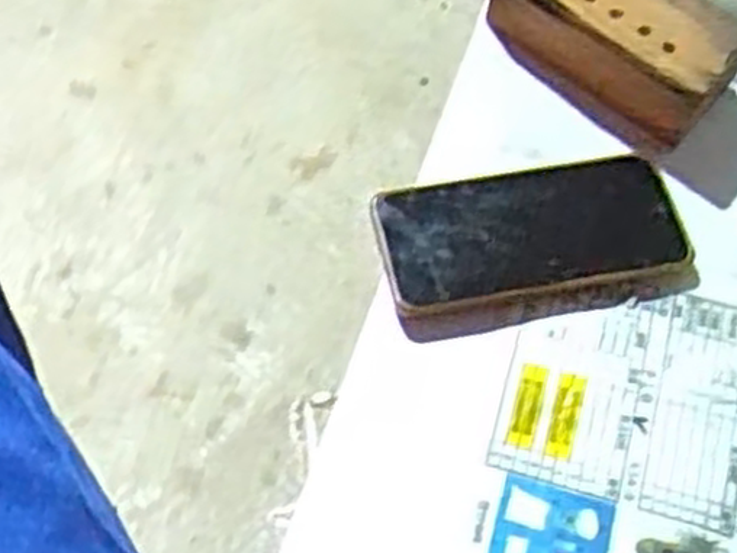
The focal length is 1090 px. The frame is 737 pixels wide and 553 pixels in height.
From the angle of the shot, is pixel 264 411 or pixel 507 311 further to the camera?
pixel 264 411

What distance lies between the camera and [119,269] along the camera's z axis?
1.469m

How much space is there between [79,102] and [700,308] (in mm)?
1185

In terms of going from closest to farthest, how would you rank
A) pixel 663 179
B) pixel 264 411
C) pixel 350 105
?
pixel 663 179 < pixel 264 411 < pixel 350 105

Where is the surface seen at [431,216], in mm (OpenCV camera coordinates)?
(34, -32, 580)

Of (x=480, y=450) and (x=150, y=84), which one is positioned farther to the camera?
(x=150, y=84)

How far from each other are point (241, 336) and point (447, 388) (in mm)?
866

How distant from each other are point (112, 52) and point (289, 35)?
0.871ft

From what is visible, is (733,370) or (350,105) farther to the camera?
(350,105)

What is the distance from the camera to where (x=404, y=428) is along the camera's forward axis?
20.91 inches

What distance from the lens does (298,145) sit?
1503 mm

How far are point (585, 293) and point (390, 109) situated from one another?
993mm

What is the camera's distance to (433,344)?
1.833 feet

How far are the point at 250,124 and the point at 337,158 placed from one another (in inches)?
5.68

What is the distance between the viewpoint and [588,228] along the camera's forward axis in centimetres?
58.0

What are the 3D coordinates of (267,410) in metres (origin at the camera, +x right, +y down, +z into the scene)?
(-0.123, 0.163, 1.330)

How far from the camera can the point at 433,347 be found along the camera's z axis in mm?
557

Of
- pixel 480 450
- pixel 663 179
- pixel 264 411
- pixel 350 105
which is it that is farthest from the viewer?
pixel 350 105

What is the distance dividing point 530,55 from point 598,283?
0.156m

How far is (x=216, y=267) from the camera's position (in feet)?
4.791

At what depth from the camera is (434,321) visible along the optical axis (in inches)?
22.02

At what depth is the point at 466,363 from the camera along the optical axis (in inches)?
21.71

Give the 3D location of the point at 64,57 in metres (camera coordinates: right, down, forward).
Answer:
(-0.455, -0.328, 1.623)
